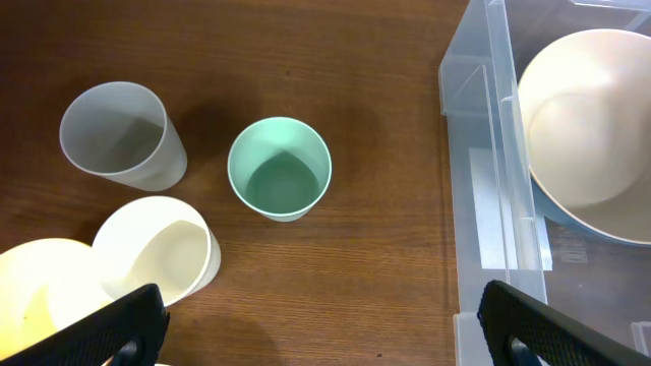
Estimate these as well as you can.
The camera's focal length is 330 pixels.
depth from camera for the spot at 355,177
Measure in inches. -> 13.2 inches
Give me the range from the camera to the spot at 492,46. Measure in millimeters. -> 238 millimeters
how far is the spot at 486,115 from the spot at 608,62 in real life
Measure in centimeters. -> 18.8 centimeters
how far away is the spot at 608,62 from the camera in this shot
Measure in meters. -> 0.326 meters
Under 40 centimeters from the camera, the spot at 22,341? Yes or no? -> Yes
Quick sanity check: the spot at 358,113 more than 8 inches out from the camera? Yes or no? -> Yes
